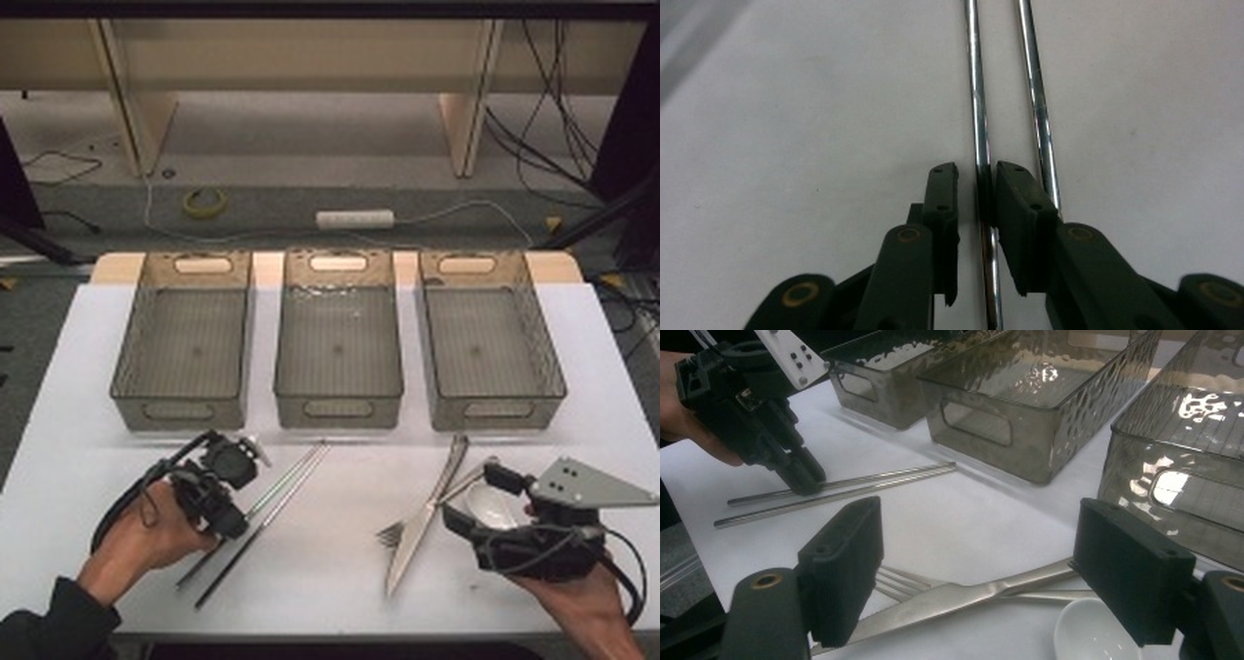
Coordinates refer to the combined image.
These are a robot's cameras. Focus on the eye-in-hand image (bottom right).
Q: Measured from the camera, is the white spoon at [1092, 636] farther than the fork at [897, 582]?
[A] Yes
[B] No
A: [B] No
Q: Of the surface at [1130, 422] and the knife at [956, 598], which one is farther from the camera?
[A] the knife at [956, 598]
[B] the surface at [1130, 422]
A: [B] the surface at [1130, 422]
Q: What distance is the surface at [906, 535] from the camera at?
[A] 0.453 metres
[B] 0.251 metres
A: [B] 0.251 metres
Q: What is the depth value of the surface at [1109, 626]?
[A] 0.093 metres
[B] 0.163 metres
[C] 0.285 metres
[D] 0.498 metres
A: [B] 0.163 metres
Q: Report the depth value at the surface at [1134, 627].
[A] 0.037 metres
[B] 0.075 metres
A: [B] 0.075 metres
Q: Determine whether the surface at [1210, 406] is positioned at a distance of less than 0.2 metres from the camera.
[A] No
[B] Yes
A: [A] No
